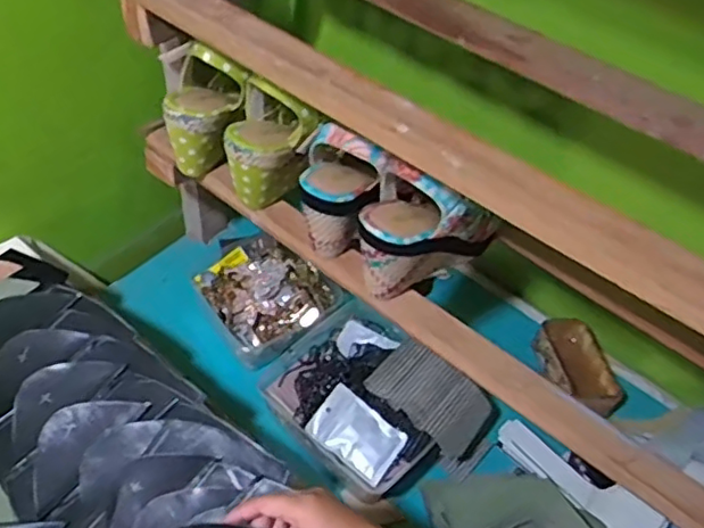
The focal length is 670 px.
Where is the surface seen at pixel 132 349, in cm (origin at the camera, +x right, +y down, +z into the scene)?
(-22.7, 8.9, 68.1)

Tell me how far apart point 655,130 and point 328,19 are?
53.2cm

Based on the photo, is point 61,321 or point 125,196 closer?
point 61,321

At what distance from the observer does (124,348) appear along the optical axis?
68.0 cm

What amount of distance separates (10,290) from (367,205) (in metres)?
0.418

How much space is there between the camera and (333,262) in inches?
26.27

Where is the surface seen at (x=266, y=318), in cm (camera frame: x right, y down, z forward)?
(-10.9, 6.9, 84.4)

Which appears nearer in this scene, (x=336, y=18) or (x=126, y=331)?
(x=126, y=331)

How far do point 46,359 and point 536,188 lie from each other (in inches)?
19.89

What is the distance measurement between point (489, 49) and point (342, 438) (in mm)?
429

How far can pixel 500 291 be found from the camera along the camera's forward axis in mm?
1006

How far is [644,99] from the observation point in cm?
54.5

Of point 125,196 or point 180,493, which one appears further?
point 125,196

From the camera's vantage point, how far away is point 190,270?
0.938 meters

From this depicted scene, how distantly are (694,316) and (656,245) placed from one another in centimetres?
5.1

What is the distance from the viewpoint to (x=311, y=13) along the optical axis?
0.945 m

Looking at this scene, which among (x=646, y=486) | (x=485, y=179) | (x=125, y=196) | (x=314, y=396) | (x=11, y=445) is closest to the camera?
(x=485, y=179)

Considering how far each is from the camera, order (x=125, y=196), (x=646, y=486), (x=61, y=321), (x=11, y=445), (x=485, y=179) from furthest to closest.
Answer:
(x=125, y=196)
(x=61, y=321)
(x=11, y=445)
(x=646, y=486)
(x=485, y=179)

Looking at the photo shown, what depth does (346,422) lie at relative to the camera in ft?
2.461

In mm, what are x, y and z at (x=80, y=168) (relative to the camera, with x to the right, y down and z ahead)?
(-341, -119, 821)

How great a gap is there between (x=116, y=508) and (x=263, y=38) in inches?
17.07

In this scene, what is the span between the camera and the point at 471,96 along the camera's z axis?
86.0 cm

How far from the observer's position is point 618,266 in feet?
1.453
